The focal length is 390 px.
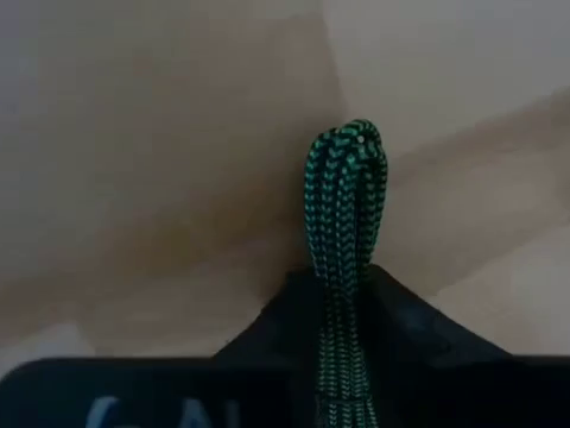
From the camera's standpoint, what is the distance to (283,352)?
0.060 m

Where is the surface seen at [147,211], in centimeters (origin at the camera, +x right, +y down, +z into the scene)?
(-2.8, -0.1, 8.0)

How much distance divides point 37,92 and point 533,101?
110 mm

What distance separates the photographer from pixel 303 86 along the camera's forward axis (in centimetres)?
7.9

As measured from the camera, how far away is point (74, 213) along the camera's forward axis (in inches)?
2.99

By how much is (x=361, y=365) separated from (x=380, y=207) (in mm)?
40

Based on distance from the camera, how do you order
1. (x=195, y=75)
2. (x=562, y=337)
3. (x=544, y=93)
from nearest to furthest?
(x=195, y=75), (x=544, y=93), (x=562, y=337)

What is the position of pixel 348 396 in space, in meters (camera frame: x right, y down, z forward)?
(0.016, 0.046, 0.096)

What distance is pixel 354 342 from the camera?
0.308 feet

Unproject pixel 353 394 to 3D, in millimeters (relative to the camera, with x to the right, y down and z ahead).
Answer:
(17, 46, 96)

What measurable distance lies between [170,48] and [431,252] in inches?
3.18

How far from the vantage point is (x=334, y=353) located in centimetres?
9.4

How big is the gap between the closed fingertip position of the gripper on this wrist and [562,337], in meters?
0.095

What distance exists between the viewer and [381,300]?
7.9 cm

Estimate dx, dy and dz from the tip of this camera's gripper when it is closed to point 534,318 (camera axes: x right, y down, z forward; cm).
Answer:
(7.1, 1.6, 1.9)

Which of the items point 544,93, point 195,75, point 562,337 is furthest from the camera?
point 562,337

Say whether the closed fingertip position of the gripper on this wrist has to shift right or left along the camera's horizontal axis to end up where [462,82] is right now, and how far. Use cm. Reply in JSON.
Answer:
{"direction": "right", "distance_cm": 2.5}

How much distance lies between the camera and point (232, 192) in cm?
8.3

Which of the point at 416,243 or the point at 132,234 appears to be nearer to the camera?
the point at 132,234

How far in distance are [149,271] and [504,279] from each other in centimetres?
10.3

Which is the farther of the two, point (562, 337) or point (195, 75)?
point (562, 337)

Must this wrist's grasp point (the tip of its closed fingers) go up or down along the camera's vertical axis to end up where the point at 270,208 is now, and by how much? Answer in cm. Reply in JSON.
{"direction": "up", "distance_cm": 2.1}

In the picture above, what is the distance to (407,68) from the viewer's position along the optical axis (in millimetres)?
83

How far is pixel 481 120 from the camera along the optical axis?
93 millimetres

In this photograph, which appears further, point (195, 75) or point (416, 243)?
point (416, 243)

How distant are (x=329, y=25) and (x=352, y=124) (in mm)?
20
